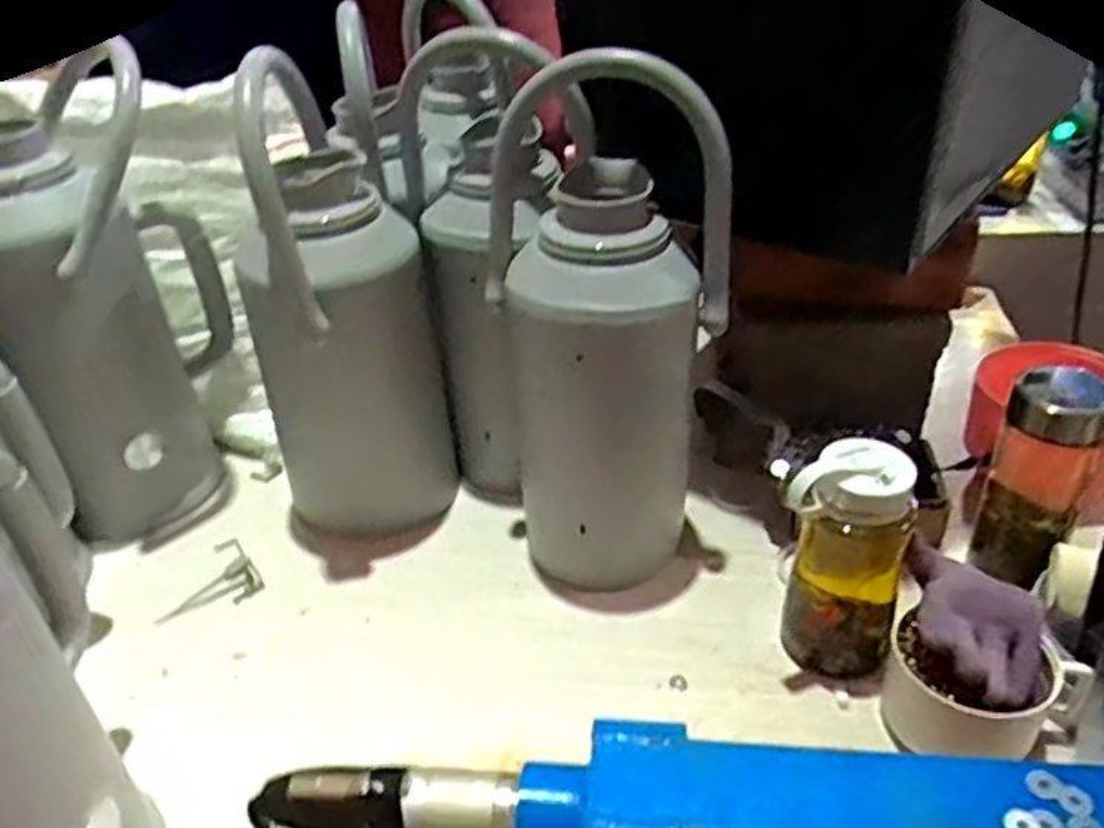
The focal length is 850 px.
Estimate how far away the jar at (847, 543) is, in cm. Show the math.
Edge pixels: (855, 436), (848, 679)
True span ~ 19.0 cm
Span in the image = sqrt((855 - 848)**2 + (679 - 436)**2) = 243 px
Depth = focal length * true span / span in the image = 850 * 19.0 / 243 = 66.5 cm
